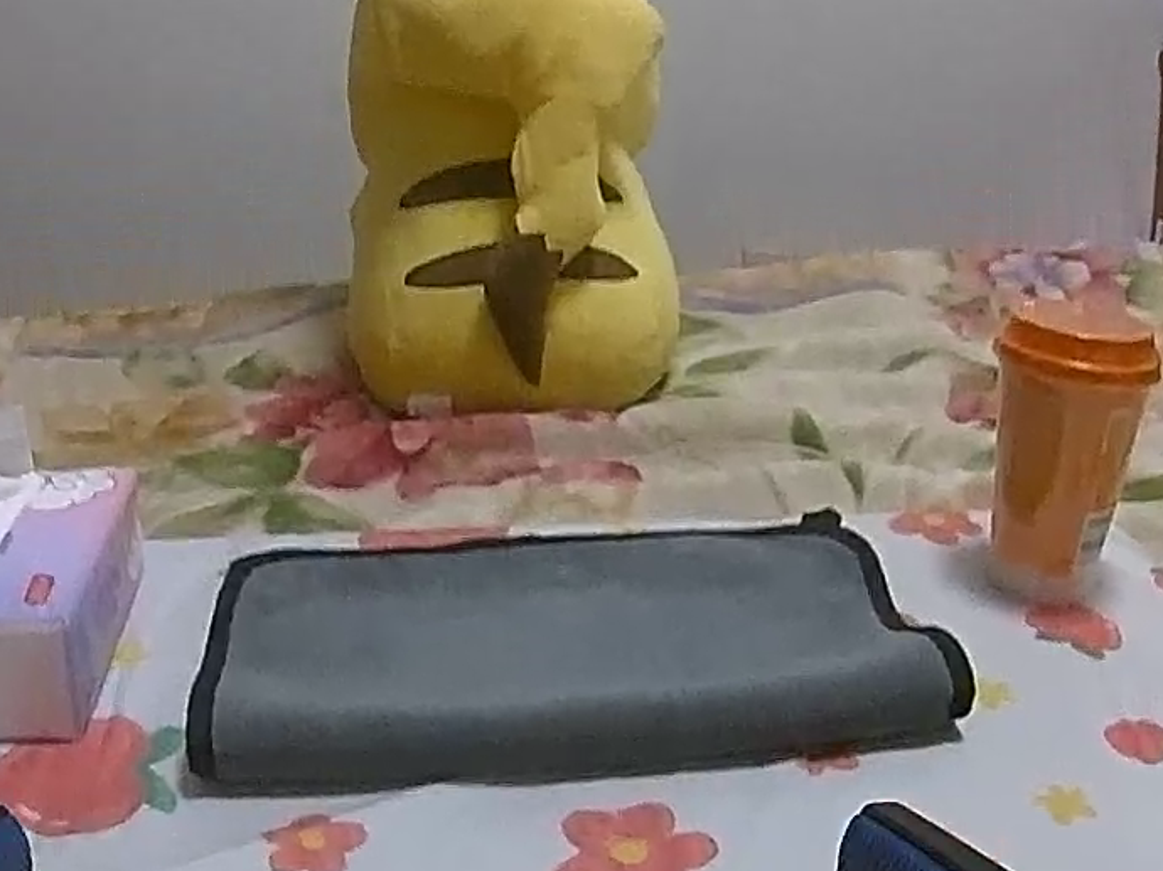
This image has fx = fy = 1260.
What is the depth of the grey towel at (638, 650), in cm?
50.7
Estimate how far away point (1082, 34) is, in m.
1.78
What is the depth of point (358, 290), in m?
0.89
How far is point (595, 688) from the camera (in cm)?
47.8
